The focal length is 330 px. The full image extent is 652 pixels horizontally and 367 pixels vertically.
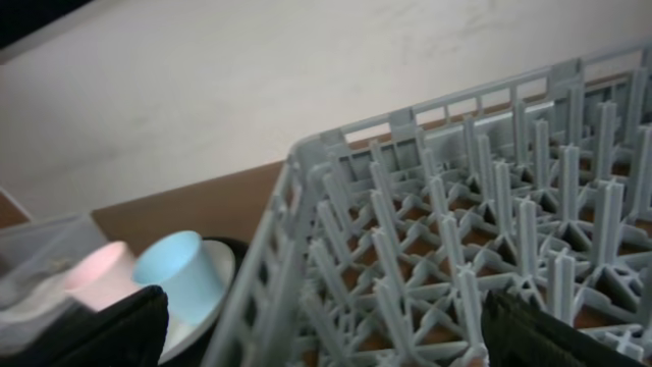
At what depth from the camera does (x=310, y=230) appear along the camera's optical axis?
0.426m

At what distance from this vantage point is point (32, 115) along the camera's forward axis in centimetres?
73.3

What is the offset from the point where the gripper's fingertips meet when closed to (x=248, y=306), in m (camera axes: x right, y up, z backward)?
(-0.057, -0.059, -0.155)

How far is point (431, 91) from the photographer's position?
564 mm

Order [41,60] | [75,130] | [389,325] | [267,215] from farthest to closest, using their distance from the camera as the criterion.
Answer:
[75,130], [41,60], [267,215], [389,325]

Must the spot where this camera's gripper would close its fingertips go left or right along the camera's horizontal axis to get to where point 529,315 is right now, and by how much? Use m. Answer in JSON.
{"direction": "right", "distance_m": 0.048}

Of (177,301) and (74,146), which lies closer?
(177,301)

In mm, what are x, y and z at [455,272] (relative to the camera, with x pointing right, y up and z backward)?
(110, -75, -272)

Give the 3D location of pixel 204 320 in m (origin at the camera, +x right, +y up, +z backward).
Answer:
(-0.127, -0.148, -0.352)

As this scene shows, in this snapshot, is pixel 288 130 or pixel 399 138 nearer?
pixel 399 138

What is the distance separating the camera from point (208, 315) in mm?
356

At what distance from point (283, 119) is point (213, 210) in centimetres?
21.6

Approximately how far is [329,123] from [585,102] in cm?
38.3

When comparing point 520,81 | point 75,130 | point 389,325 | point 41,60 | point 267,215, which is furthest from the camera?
point 75,130

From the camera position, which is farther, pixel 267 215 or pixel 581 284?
pixel 267 215

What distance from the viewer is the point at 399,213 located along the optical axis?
392 mm

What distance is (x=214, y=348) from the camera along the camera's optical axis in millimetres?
212

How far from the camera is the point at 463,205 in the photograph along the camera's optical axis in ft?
1.209

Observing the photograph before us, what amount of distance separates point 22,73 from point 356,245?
2.571 ft

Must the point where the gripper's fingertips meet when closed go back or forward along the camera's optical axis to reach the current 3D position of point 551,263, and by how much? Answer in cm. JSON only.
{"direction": "forward", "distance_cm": 9.9}

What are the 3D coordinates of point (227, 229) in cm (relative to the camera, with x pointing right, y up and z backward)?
(-15.4, -7.7, -53.3)

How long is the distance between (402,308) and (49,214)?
101.9cm

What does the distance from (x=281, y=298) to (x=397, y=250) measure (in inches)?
4.95

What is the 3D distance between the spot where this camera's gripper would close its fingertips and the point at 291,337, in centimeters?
22.3

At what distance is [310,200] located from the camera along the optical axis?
0.454 metres

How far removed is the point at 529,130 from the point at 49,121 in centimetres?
93.0

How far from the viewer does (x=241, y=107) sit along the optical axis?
0.638 meters
